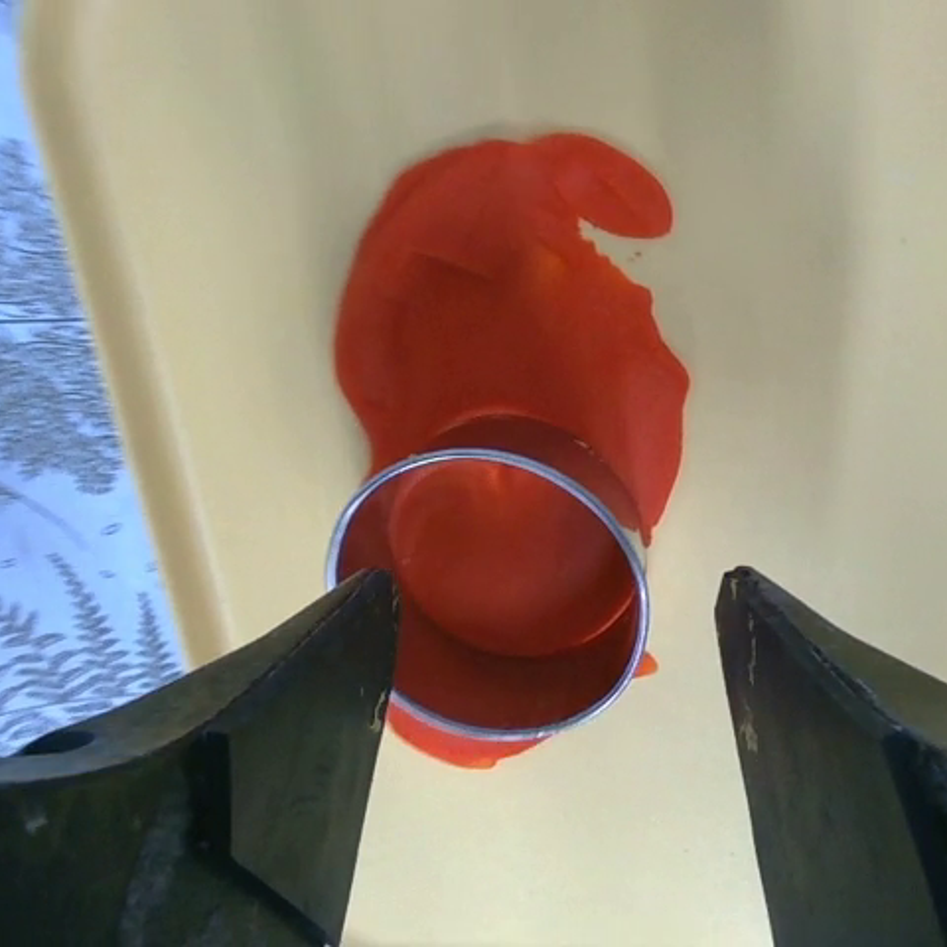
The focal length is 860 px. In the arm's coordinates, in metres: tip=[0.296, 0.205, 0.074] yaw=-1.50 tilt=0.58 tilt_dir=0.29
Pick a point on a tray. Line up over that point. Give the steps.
Tray: pixel (851, 129)
Spot straight below the gripper: (585, 506)
Gap right in the image ≈ 0.054 m
Gap up in the image ≈ 0.079 m
Image right, in the arm's axes = (cos(yaw), sin(yaw)) = (cos(-1.50), sin(-1.50)) = (0.071, -0.997)
Image up, in the arm's axes = (-sin(yaw), cos(yaw)) = (0.997, 0.071)
Move = gap right * image right + gap up * image up = 0.054 * (0.071, -0.997) + 0.079 * (0.997, 0.071) = (0.083, -0.048) m
Target = tip + move = (0.296, 0.205) + (0.083, -0.048) = (0.379, 0.157) m
Distance to move = sqrt(0.083^2 + (-0.048)^2) = 0.096 m
Lined up to begin with (within 0.02 m)? 0.096 >= 0.02, so no
